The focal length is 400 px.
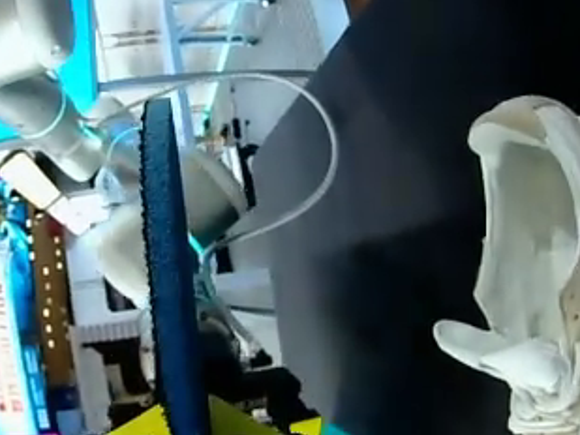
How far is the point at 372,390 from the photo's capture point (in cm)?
59.0

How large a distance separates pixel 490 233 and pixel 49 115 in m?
0.532

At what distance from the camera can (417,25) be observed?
1.319 ft

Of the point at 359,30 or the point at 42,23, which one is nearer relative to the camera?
the point at 42,23

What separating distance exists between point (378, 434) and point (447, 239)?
35.1 centimetres

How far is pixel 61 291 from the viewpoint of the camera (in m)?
5.879

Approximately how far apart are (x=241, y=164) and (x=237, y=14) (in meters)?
1.278

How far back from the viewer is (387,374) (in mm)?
546

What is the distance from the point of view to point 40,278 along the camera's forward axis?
5709 millimetres

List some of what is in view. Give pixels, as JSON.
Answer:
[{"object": "insole", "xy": [169, 293]}, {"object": "shoe", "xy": [549, 293]}]

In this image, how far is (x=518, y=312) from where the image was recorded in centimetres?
24.8

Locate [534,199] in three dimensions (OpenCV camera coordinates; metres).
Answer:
(0.182, -0.016, 0.253)

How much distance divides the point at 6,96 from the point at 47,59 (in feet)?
0.370

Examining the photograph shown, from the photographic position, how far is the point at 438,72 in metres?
0.392

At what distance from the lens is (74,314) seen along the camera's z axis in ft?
19.771

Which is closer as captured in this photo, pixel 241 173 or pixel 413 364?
pixel 413 364

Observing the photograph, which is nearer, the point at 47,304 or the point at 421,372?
the point at 421,372

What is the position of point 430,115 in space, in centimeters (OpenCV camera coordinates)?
(16.2, -11.4, 41.9)
